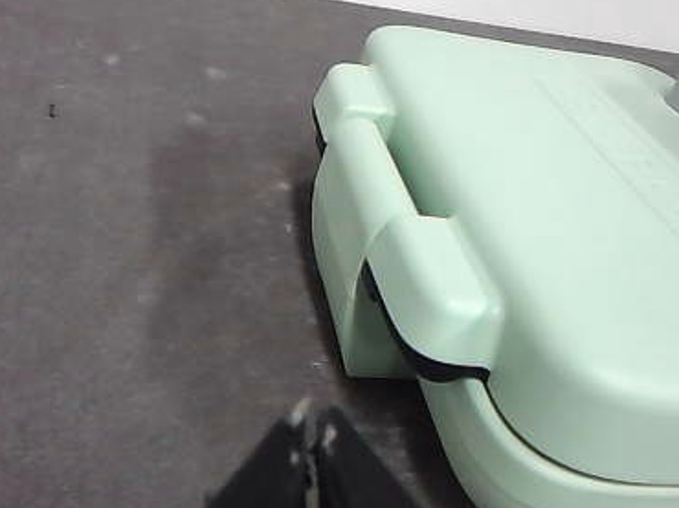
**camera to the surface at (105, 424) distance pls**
approximately 10.6 inches

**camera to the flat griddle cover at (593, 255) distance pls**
approximately 10.0 inches

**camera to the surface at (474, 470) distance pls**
approximately 9.4 inches

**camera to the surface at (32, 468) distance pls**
approximately 9.8 inches

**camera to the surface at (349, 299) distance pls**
approximately 11.6 inches

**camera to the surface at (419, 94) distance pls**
approximately 13.3 inches

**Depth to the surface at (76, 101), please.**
approximately 17.8 inches

